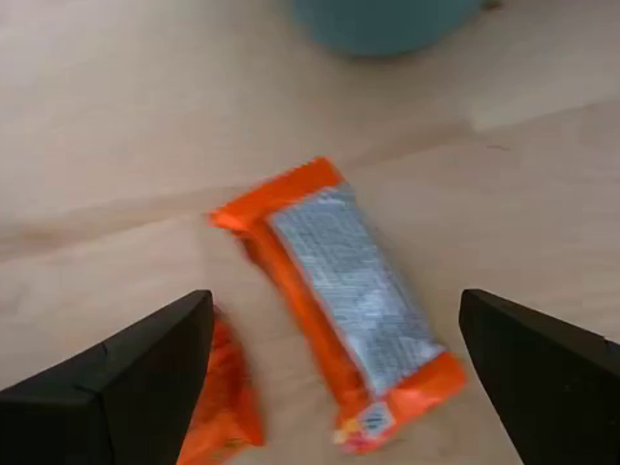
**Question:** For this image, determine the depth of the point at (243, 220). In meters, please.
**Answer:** I'd say 0.118 meters.

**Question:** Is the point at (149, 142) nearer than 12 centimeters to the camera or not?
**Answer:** no

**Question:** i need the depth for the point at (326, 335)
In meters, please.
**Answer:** Looks like 0.110 meters.

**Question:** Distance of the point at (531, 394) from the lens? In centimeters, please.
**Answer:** Maybe 8.1 centimeters.

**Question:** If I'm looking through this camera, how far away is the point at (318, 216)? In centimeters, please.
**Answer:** Estimated at 11.8 centimeters.

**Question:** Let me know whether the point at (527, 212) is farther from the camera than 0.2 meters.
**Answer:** no

